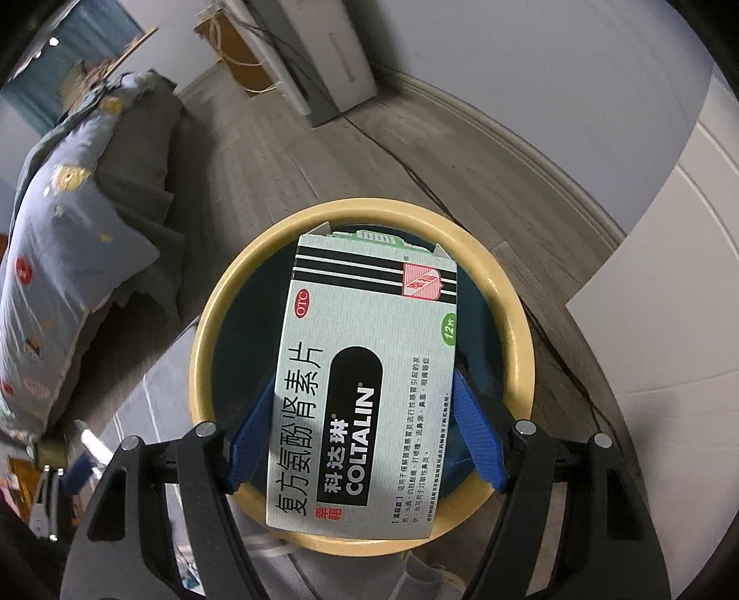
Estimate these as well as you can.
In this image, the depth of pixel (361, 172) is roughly 0.59 m.
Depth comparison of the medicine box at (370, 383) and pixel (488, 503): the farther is pixel (488, 503).
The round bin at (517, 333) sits 0.15 m from the camera.
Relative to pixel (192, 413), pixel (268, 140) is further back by 0.58 m.
